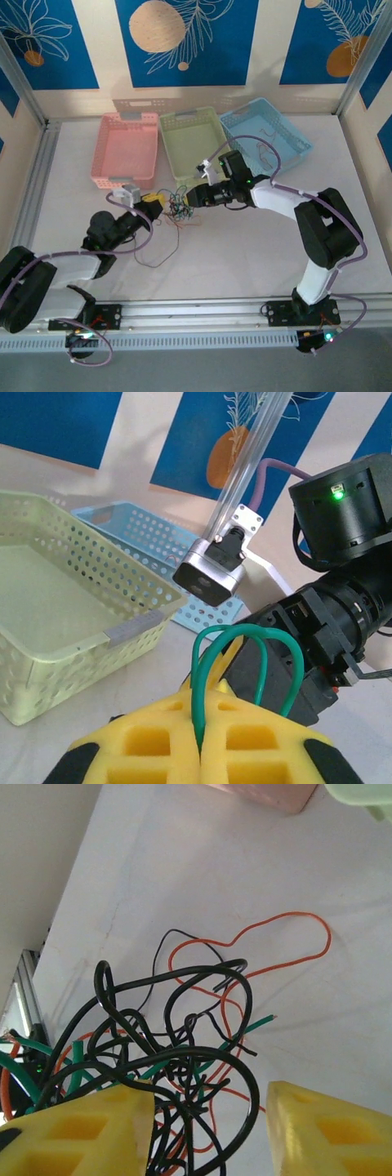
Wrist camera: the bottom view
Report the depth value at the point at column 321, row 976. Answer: The camera is 17.5 cm from the point at column 321, row 976.
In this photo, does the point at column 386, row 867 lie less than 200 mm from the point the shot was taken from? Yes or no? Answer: Yes.
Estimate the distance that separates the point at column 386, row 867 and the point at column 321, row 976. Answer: That's roughly 6.3 cm.
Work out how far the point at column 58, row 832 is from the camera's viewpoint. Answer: Roughly 56.2 cm from the viewpoint.
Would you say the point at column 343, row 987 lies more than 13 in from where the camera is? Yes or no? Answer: No.
